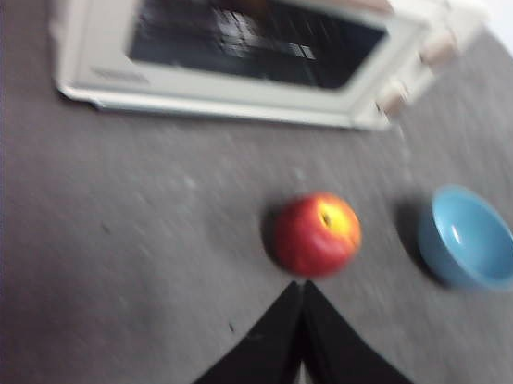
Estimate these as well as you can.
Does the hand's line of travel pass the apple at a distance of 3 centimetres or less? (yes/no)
no
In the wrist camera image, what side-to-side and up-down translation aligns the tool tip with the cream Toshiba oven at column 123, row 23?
12.9 centimetres to the left and 7.8 centimetres up to line up with the cream Toshiba oven.
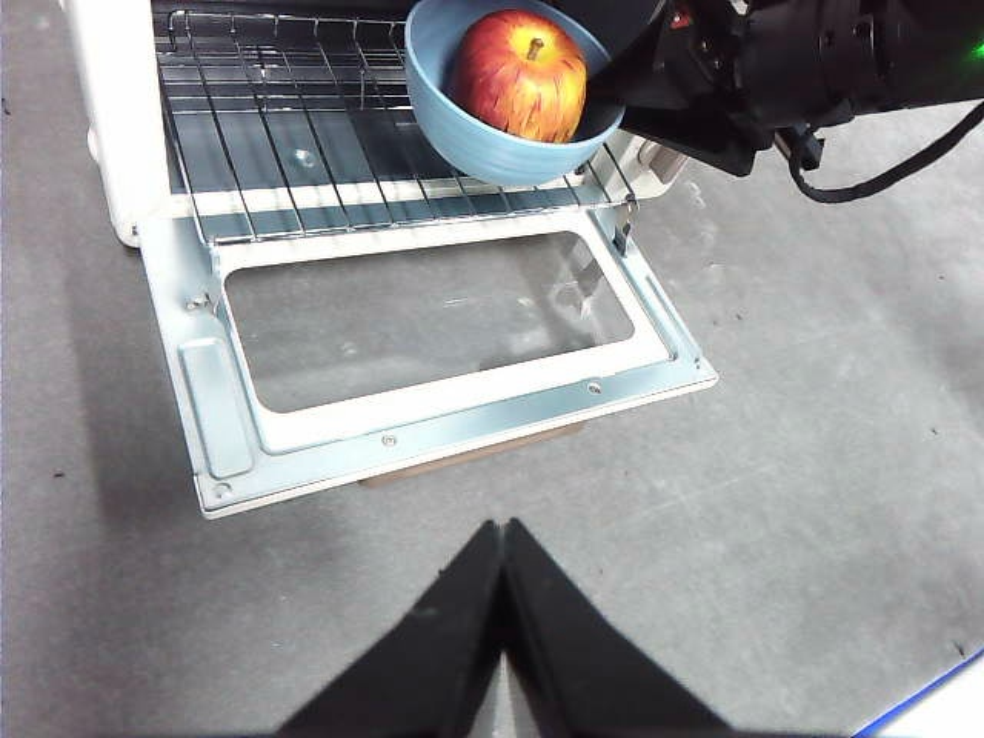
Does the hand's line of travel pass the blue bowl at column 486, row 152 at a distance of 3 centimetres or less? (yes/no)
no
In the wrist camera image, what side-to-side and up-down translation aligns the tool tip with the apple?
0.7 centimetres to the right and 8.7 centimetres up to line up with the apple.
